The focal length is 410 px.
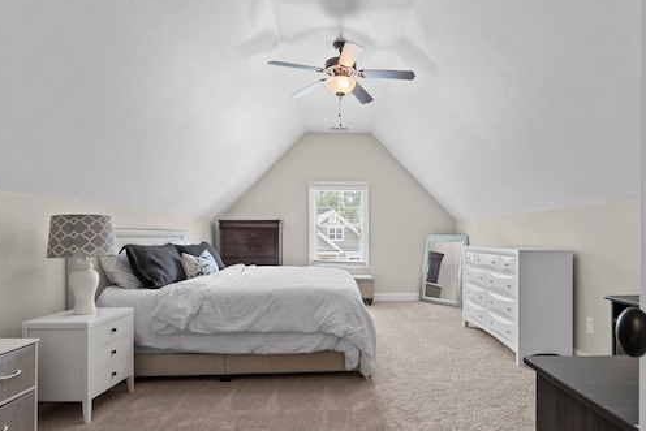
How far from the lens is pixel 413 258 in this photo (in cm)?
669

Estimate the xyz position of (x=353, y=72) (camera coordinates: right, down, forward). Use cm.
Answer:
(27, -121, 353)

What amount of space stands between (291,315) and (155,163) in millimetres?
1950

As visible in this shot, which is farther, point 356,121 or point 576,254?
point 356,121

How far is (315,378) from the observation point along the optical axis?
9.98 ft

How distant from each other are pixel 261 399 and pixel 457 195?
4049 millimetres

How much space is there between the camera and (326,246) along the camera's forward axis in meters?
6.90

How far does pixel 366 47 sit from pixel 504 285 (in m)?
2.69

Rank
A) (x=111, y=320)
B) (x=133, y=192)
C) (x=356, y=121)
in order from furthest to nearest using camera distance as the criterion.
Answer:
1. (x=356, y=121)
2. (x=133, y=192)
3. (x=111, y=320)

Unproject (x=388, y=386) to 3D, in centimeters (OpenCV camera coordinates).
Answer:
(47, 122, 280)

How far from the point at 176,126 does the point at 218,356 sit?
1.98m

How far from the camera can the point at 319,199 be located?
692cm

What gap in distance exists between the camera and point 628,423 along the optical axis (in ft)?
1.91

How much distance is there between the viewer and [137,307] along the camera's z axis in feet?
9.92

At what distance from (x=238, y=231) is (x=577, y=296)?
185 inches

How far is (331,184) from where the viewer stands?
682 cm

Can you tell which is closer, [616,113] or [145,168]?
[616,113]

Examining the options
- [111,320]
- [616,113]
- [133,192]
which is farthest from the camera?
[133,192]

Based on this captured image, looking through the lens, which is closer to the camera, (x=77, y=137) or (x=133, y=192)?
(x=77, y=137)

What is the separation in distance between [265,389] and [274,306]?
22.9 inches

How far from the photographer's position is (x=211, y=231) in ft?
22.0

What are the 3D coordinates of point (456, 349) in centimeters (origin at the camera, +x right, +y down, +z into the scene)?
(127, 127, 369)

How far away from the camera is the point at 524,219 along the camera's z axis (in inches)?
167
